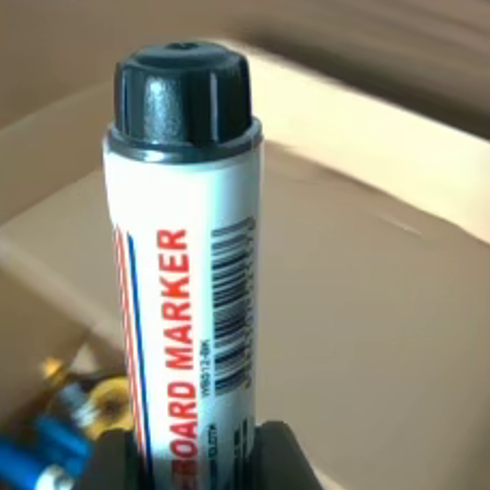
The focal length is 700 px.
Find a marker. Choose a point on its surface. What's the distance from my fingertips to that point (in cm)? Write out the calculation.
Where the fingertips would meet: pixel (207, 479), depth ≈ 9.5 cm
Marker: pixel (183, 140), depth ≈ 6.4 cm
Forward = object depth - fingertip depth = 6.4 - 9.5 = -3.1 cm
Right of the fingertips ≈ -0.2 cm
Down from the fingertips ≈ -4.2 cm
Distance = √(forward² + right² + down²) = √((-3.1)² + (-0.2)² + (-4.2)²) = 5.2 cm
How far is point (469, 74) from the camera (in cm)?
31.5
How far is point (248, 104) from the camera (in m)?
0.067
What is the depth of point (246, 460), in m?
0.080
